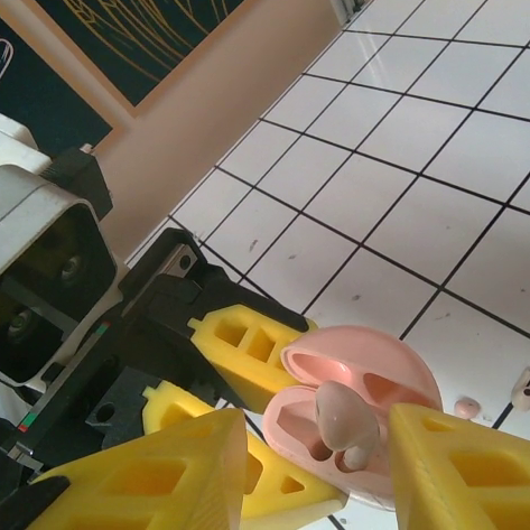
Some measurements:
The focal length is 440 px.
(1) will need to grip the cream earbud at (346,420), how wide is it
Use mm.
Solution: 14 mm
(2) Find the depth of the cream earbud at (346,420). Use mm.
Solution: 104 mm
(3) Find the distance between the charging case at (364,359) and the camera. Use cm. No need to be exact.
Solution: 12 cm
